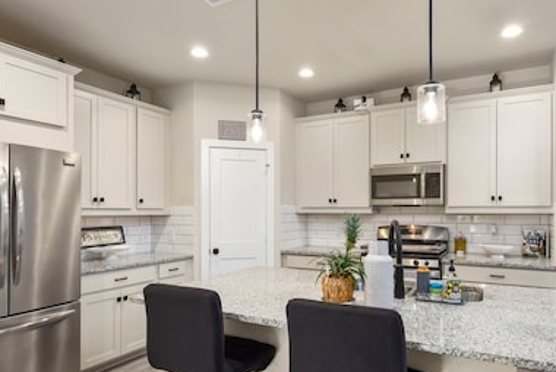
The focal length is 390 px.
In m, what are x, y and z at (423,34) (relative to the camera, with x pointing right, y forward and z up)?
(1.13, 2.95, 1.15)

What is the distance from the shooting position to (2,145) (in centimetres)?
241

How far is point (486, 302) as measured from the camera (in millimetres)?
1616

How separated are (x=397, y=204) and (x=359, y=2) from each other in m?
2.04

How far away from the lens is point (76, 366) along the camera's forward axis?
8.96 ft

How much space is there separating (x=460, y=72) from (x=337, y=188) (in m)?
1.70

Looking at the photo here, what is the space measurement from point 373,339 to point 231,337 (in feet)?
3.38

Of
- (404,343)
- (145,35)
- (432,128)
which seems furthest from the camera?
(432,128)

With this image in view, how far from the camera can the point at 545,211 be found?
3190mm

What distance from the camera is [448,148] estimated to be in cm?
368

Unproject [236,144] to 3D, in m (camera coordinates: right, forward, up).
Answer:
(-0.42, 4.17, 0.43)

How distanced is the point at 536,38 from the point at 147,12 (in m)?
2.94

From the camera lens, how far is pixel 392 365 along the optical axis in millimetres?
1081

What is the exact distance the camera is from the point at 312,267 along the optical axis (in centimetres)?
394

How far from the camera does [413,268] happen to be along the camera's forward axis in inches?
136

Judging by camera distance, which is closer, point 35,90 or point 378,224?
point 35,90

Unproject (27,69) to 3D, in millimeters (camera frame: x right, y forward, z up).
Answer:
(-1704, 2860, 785)

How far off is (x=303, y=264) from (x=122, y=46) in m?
2.63

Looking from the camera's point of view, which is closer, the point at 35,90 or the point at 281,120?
the point at 35,90

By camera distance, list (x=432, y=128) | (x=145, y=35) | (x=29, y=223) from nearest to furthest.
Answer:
1. (x=29, y=223)
2. (x=145, y=35)
3. (x=432, y=128)

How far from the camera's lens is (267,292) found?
194 cm

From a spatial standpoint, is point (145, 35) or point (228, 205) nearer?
point (145, 35)

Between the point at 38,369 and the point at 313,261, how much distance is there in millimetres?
2360
